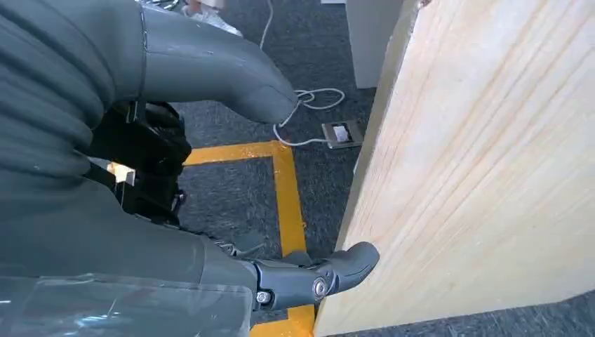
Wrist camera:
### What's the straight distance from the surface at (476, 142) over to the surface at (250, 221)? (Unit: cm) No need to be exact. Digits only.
67

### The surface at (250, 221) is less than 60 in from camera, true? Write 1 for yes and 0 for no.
1

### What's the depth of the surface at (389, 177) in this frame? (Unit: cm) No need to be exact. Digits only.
19

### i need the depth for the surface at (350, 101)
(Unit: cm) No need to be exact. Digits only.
106

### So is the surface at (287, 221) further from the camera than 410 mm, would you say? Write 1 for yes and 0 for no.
1

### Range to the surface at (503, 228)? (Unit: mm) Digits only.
286

